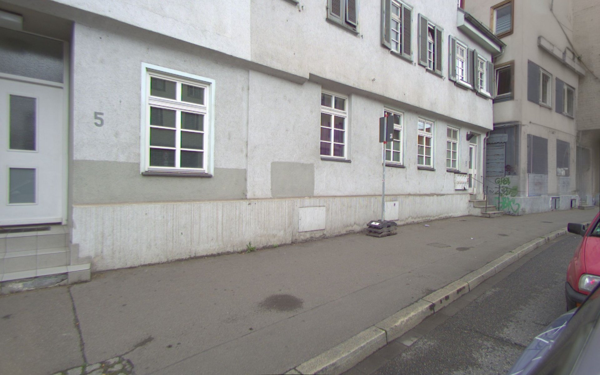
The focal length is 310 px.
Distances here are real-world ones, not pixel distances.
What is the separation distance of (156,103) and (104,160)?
1.23m

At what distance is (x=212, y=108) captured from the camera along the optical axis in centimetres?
575

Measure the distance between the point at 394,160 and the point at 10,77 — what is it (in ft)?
29.3

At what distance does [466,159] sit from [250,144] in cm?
1020

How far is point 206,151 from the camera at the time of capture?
577 cm

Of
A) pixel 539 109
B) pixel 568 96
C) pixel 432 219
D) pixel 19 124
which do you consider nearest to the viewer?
pixel 19 124

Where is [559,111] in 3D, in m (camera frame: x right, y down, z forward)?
(12.73, -3.38, 14.97)

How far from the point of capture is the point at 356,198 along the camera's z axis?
26.8 ft

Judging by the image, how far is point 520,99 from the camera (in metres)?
13.2

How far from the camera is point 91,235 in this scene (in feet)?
14.5

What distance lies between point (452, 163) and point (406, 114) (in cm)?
270

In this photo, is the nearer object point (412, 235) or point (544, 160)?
point (412, 235)

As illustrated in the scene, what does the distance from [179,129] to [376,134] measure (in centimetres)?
522

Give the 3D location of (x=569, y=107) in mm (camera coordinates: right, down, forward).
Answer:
(13545, -3638, 15376)

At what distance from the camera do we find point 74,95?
4.46 meters

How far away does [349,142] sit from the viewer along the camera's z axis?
814cm

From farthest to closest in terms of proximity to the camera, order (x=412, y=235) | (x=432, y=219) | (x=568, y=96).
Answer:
(x=568, y=96), (x=432, y=219), (x=412, y=235)

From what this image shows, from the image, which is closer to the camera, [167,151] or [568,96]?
[167,151]

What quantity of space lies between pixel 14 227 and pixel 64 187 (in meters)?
0.84

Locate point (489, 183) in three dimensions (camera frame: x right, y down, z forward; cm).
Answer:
(895, -3, 1438)

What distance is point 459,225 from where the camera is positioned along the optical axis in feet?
30.9

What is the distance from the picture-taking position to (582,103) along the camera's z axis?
16.2 metres

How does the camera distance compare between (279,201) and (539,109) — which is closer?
(279,201)
